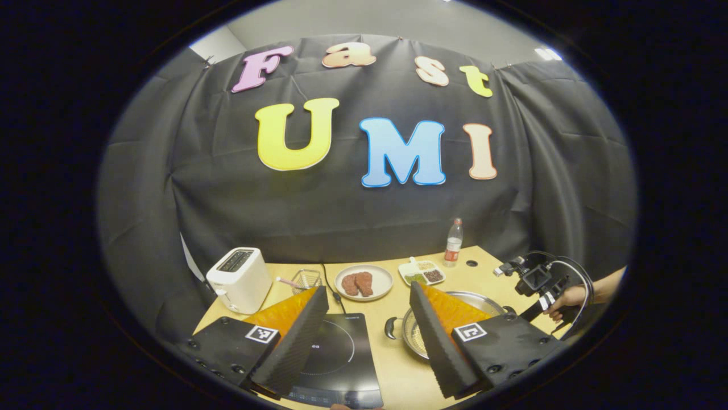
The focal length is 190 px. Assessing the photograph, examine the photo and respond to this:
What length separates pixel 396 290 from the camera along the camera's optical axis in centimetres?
61.2

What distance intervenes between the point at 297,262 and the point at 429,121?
958mm

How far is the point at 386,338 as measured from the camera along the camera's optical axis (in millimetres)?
384

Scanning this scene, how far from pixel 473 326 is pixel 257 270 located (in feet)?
2.23

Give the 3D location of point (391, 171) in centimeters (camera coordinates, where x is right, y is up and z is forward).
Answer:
(11.5, 17.7, 73.3)

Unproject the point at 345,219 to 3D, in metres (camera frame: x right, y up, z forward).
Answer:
(-0.079, -0.053, 0.778)

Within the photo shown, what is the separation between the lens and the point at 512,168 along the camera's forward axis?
0.75 metres

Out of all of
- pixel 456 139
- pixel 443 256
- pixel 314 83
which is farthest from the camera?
pixel 443 256

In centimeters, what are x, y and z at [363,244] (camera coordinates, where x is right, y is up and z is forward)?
(-0.1, -18.7, 81.9)

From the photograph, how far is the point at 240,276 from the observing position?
1.420 feet

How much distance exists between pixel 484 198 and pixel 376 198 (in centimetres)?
57.2

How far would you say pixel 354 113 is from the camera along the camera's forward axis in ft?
2.11

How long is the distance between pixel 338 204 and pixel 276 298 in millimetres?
506

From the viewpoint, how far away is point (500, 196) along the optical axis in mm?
791

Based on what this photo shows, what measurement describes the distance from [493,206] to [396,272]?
0.66 meters

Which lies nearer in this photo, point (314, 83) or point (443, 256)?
point (314, 83)

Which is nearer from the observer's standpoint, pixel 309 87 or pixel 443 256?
pixel 309 87

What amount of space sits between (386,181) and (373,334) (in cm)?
63.8

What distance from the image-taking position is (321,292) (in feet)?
0.44

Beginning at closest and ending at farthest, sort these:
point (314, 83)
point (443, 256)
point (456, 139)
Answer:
point (314, 83)
point (456, 139)
point (443, 256)

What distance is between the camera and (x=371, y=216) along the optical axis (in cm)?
78.2

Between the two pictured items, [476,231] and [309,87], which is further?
[476,231]

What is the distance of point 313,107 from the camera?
2.008 ft
